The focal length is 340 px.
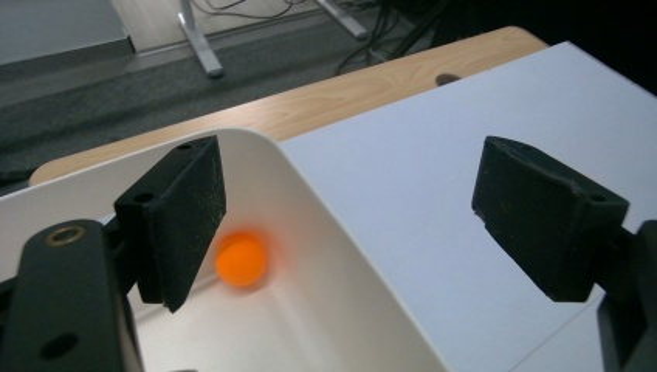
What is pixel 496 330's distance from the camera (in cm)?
28.3

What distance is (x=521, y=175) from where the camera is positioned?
0.087 m

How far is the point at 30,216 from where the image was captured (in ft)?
0.549

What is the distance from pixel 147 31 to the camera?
66.31 inches

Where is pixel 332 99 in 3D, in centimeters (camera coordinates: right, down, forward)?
(0.6, -12.2, 47.6)

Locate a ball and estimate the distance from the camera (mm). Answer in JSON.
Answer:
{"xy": [240, 259], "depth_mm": 265}

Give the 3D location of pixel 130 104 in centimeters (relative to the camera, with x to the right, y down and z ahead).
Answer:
(-80.9, -33.5, 136.9)

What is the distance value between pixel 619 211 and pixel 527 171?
0.81 inches

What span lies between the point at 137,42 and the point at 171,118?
586 mm

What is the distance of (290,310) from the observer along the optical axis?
272 millimetres

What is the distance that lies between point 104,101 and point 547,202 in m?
1.649

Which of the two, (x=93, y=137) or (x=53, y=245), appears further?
(x=93, y=137)

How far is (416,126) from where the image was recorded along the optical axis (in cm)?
42.5

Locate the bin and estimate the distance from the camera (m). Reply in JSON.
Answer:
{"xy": [326, 233], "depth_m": 0.179}

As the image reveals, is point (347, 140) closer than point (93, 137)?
Yes

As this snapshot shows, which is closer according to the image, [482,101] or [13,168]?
[482,101]

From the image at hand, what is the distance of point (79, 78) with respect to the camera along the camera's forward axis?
4.698 ft

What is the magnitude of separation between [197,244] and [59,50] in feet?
6.090

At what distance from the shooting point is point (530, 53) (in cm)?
59.9
